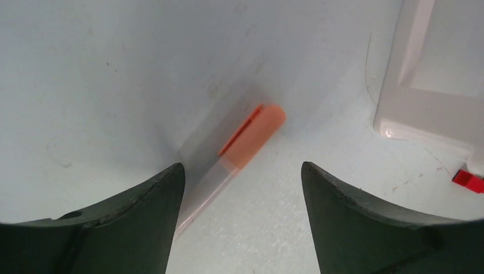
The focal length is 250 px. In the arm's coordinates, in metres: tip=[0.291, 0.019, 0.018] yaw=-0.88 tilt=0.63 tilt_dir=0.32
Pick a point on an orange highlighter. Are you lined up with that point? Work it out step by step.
Orange highlighter: pixel (254, 132)
Going straight down, the gripper lands at: (238, 163)
Offset right in the image ≈ 0.011 m
Offset up in the image ≈ 0.020 m
Image right, in the arm's axes = (cos(yaw), sin(yaw)) = (cos(-0.88), sin(-0.88)) = (0.637, -0.771)
Image up, in the arm's axes = (-sin(yaw), cos(yaw)) = (0.771, 0.637)
Move = offset right × image right + offset up × image up = 0.011 × (0.637, -0.771) + 0.020 × (0.771, 0.637) = (0.022, 0.004) m
Goal = tip + move = (0.291, 0.019) + (0.022, 0.004) = (0.313, 0.023) m
Length of the move = √(0.022² + 0.004²) = 0.022 m
Lined up (within 0.02 m)? 0.022 ≥ 0.02, so no
